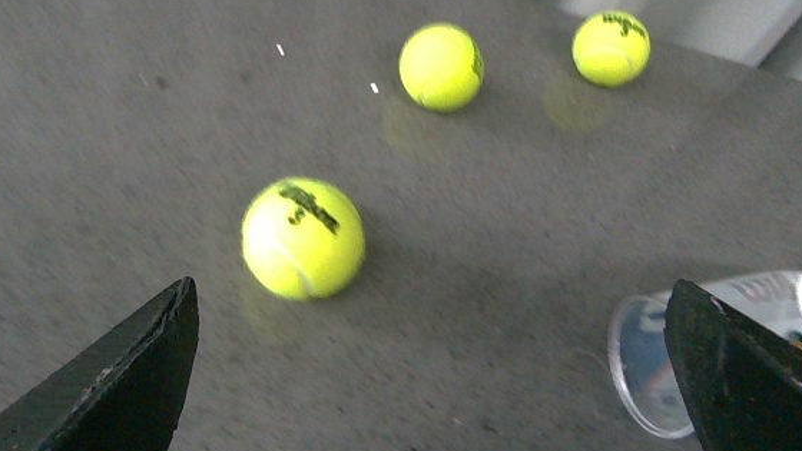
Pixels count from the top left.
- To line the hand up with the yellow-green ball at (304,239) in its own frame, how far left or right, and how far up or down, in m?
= 0.045 left; 0.106 down
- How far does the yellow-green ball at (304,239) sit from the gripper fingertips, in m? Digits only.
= 0.203
